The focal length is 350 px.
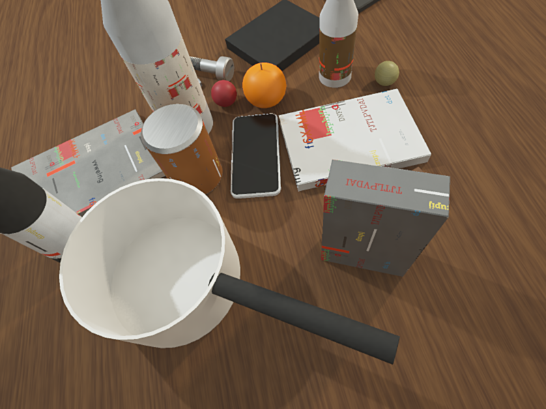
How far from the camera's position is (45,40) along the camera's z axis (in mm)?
698

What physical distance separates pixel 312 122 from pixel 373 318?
27.7 cm

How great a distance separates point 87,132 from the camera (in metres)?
0.549

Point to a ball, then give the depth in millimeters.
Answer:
(386,73), 521 millimeters

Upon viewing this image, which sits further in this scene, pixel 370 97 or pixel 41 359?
pixel 370 97

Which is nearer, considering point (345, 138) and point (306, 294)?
point (306, 294)

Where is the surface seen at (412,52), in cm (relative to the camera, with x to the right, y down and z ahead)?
(22.8, -24.9, 57.6)

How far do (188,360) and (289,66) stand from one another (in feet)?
1.536

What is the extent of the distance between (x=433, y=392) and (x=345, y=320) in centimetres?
15.6

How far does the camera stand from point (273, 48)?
586 mm

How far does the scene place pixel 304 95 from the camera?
55.7cm

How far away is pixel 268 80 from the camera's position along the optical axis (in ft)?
1.650

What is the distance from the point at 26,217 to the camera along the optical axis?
35.0 centimetres

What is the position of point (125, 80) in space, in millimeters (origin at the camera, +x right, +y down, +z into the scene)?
(-258, -219, 619)

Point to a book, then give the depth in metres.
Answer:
(351, 136), 0.489 metres

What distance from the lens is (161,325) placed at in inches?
16.07

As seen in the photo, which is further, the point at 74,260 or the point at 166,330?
the point at 74,260

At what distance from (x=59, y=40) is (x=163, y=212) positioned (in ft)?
1.627

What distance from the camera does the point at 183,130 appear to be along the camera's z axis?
404mm
